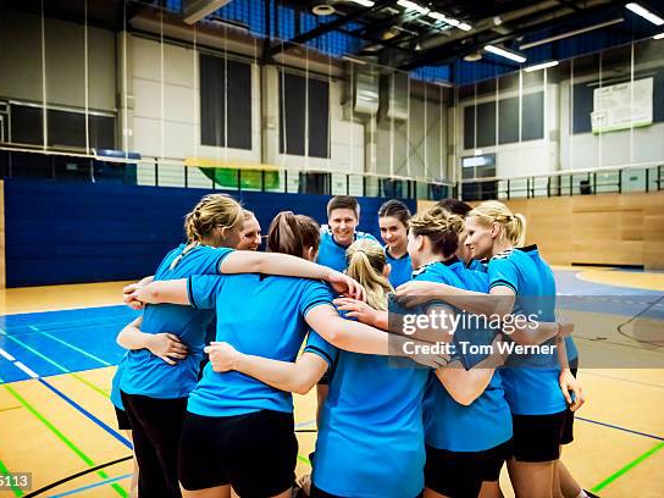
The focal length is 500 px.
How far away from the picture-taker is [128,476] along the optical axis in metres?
3.23

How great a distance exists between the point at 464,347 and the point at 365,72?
19.9 m

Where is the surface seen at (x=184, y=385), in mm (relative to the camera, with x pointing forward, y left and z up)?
(2253, 672, -621)

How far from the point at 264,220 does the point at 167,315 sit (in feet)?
47.5

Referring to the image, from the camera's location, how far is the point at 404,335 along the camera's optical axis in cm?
177

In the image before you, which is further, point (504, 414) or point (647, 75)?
point (647, 75)

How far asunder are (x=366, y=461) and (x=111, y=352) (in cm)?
570

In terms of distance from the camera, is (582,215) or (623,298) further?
(582,215)

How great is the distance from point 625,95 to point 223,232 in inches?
827

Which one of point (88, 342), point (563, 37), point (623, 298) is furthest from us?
point (563, 37)

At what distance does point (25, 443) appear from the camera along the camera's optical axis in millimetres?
3674

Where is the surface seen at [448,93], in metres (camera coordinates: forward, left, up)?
(24.08, -5.62, 7.51)

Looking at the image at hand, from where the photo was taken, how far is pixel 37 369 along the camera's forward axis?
559 cm

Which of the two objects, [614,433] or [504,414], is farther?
[614,433]

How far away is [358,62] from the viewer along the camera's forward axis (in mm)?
20044

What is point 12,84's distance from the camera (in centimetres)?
1337

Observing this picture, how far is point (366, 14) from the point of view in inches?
699

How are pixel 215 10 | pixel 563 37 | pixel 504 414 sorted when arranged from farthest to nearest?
1. pixel 563 37
2. pixel 215 10
3. pixel 504 414

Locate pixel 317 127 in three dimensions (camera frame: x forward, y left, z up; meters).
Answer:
(19.09, 0.54, 4.67)

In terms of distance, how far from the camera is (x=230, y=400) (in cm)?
177

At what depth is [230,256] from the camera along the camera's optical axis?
81.2 inches

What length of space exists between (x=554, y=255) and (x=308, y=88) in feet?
40.8

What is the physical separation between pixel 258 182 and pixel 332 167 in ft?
12.4
